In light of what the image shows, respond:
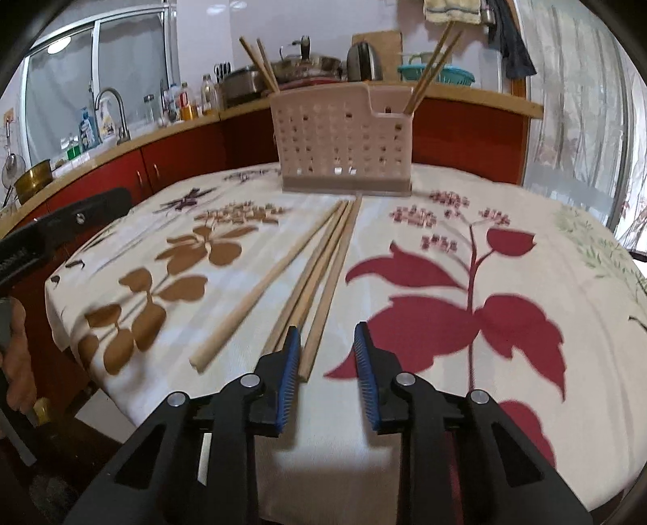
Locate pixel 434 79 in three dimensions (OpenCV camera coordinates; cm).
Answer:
(11.4, -20.5, 18.5)

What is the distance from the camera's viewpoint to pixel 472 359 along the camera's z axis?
0.364 feet

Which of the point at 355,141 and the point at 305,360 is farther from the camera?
the point at 355,141

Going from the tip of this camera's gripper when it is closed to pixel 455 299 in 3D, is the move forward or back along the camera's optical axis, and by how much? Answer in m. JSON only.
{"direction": "forward", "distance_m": 0.019}

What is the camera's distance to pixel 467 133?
452mm

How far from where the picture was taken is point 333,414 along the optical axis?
3.91 inches

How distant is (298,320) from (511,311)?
141 mm

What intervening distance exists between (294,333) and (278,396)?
1.68 inches

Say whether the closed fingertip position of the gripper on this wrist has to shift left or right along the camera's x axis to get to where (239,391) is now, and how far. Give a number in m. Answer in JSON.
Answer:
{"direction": "left", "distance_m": 0.030}

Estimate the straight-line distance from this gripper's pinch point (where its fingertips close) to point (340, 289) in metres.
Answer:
0.044

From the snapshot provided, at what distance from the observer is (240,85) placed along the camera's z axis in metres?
0.859

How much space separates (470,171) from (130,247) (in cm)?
71.2

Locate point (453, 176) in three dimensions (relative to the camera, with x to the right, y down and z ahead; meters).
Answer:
(0.224, -0.170, 0.374)

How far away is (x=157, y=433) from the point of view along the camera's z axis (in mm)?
50

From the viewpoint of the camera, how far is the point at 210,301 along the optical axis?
168mm

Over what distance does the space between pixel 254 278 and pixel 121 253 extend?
0.244 meters

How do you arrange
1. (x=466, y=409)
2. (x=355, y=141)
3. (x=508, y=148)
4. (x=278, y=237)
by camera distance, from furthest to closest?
(x=508, y=148) > (x=355, y=141) > (x=278, y=237) > (x=466, y=409)

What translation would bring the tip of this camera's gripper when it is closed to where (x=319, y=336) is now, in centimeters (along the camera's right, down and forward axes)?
(-0.5, -0.1, 0.5)

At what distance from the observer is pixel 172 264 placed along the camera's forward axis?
21.3 centimetres

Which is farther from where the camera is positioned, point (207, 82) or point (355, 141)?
point (207, 82)

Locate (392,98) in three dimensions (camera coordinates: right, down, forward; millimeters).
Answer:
(86, -229, 259)

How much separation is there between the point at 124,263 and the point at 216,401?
0.907ft

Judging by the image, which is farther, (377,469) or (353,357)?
(353,357)

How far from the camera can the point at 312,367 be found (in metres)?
0.121

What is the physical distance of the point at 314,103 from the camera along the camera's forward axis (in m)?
0.246

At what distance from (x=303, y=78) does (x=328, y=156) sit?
2.562ft

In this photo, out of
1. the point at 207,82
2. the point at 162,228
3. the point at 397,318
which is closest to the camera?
the point at 397,318
